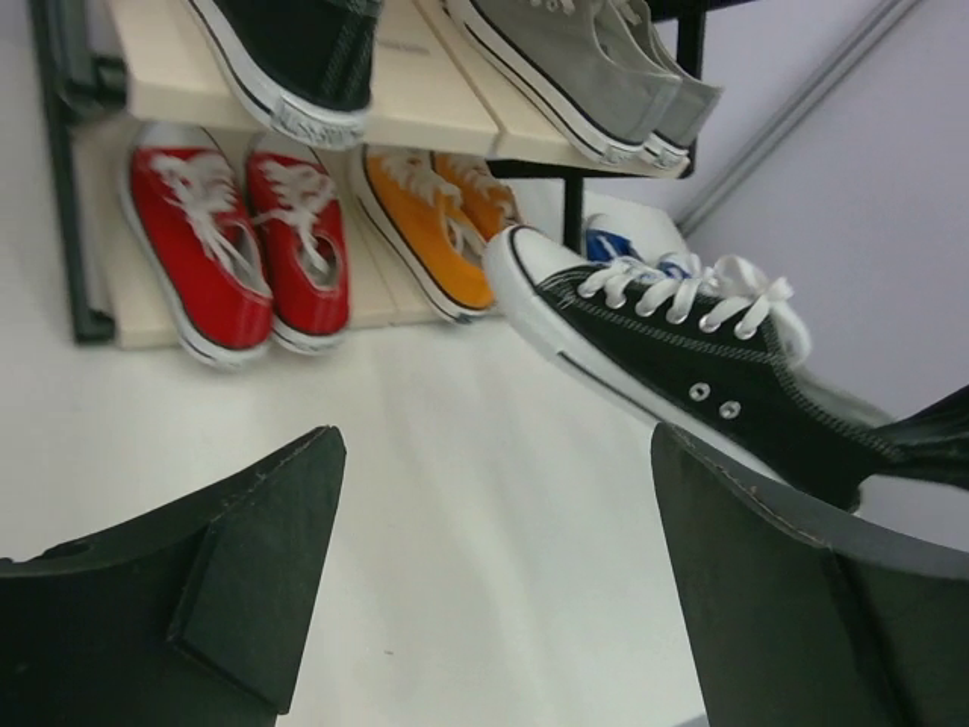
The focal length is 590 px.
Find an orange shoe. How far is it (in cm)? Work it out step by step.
Position in the image: (409, 203)
Endpoints: (395, 249), (461, 201)
Apparent size = √((461 − 395)² + (249 − 201)²) = 82 px
Real size ≈ 8.0 cm
Depth = focal length × real size ÷ apparent size = 590 × 8.0 ÷ 82 = 57.6 cm
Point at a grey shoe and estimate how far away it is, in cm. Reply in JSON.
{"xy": [570, 53], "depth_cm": 44.3}
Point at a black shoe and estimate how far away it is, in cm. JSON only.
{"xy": [704, 352], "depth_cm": 29.6}
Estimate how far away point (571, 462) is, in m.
0.590
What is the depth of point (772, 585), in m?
0.083
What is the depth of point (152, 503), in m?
0.390
